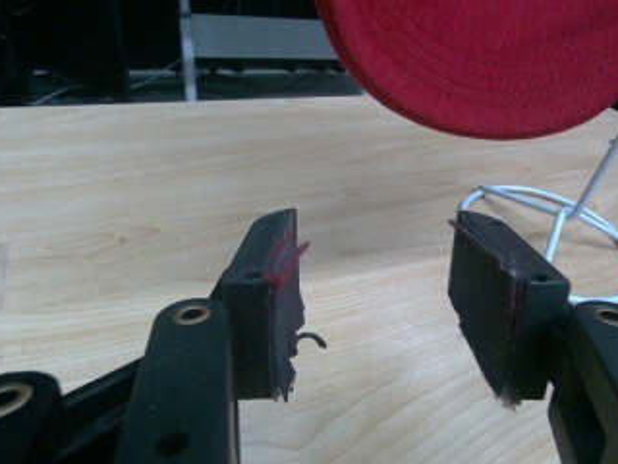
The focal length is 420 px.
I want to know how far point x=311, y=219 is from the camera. About 30.0 centimetres.
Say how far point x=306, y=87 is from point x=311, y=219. Roughly 187.0 centimetres in a straight line.
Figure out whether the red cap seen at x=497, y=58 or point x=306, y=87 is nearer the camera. Going with the red cap seen at x=497, y=58.
